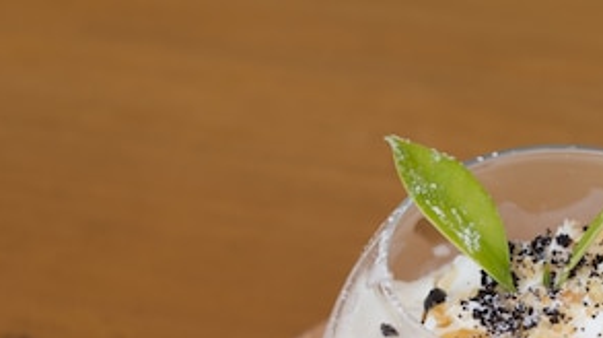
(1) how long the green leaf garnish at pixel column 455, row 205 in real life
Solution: 3.5cm.
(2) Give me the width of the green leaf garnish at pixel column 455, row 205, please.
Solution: 1.1cm.
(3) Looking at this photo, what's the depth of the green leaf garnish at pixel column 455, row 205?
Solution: 41.6cm.
